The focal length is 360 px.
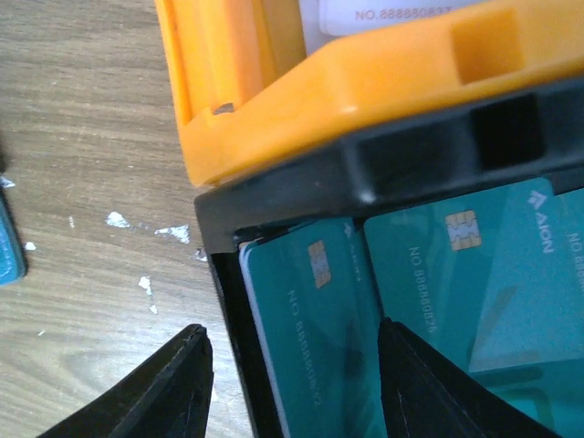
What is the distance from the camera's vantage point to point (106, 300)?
0.441 ft

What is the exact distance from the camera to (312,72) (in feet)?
0.15

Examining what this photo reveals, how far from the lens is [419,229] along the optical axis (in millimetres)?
107

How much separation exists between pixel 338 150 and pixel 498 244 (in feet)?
0.27

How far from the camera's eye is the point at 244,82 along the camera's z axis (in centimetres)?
7.7

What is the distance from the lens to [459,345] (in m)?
0.11

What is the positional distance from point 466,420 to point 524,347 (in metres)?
0.07

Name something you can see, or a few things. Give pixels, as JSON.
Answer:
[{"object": "white card", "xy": [392, 12]}, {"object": "black bin", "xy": [365, 155]}, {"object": "orange bin", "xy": [275, 82]}]

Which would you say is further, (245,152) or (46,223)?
(46,223)

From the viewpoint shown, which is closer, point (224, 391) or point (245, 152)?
point (245, 152)

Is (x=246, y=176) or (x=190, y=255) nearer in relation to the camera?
(x=246, y=176)

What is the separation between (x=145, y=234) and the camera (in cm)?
13.0

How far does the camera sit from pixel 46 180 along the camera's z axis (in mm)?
134

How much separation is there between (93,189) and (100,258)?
0.03m

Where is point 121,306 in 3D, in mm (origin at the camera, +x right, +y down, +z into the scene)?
(-65, 32, 134)

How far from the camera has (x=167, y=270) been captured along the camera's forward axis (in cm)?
13.0

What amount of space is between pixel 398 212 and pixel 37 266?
136 mm

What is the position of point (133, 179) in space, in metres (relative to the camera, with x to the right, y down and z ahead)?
(-0.058, -0.015, 0.129)
